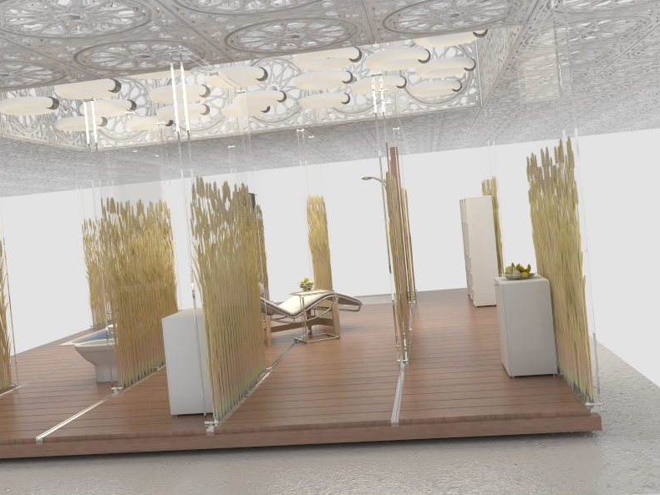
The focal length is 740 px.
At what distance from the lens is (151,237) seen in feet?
24.7

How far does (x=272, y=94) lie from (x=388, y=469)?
247 inches

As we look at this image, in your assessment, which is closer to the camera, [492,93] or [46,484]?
[46,484]

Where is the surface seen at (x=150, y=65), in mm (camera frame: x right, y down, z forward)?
(-1542, -1567, 6308)

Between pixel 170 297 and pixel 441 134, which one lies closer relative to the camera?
pixel 170 297

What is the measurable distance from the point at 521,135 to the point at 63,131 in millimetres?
9662

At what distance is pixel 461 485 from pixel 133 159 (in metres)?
4.64

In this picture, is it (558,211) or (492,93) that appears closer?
(558,211)

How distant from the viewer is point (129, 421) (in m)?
5.44

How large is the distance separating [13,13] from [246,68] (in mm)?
3681

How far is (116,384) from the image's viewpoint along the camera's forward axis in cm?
658

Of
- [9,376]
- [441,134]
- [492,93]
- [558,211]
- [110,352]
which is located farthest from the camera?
[441,134]

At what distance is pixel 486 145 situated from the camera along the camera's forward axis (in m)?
10.0

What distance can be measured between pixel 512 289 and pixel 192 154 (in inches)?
103

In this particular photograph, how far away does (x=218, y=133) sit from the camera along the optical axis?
5.71m

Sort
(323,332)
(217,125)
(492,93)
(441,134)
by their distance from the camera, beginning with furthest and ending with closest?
1. (441,134)
2. (492,93)
3. (323,332)
4. (217,125)

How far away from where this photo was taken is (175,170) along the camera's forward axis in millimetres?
16579

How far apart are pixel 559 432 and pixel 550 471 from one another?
2.34 ft

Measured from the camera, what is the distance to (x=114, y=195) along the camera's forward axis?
6.69 m

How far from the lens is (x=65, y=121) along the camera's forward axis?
33.4 ft

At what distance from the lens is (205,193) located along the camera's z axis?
5227mm

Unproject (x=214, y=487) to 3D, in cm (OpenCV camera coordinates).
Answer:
(-68, 141, 435)

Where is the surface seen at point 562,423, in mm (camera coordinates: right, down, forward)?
(1450, 1098, 4679)
